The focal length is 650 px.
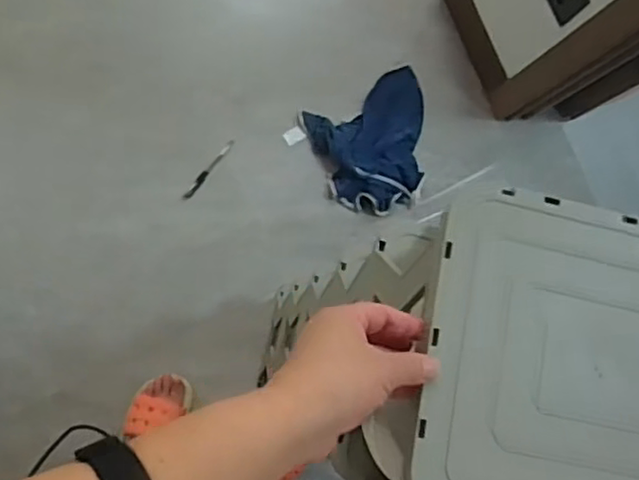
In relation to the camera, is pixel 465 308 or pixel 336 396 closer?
pixel 336 396

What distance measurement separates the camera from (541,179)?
145.9 cm

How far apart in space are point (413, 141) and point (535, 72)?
25.8 cm

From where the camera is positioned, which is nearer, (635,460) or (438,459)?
(438,459)

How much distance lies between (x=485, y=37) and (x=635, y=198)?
53.5 cm

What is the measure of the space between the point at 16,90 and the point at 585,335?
3.664 feet

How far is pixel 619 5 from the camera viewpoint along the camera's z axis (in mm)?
1070

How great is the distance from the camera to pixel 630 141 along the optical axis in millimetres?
1563

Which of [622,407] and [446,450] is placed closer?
[446,450]

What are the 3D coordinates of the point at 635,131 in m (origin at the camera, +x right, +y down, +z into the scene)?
(0.715, -0.240, 1.558)

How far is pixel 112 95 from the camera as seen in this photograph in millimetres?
1251

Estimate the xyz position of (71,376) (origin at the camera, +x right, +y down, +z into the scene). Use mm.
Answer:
(-468, 258, 1182)

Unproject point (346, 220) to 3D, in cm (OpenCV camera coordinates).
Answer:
(5.4, -3.6, 135.5)

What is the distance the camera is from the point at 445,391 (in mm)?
430

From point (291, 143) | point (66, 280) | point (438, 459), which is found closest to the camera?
point (438, 459)

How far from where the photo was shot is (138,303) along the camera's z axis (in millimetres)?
1235

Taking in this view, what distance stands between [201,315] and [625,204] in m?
1.009

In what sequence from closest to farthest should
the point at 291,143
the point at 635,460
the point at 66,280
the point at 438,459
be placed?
the point at 438,459 → the point at 635,460 → the point at 66,280 → the point at 291,143

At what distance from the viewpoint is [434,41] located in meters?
1.474

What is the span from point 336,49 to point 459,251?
993 mm

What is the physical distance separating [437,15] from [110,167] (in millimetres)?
763

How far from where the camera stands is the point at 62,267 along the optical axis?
1197 millimetres

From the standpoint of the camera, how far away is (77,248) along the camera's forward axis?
120.9 cm
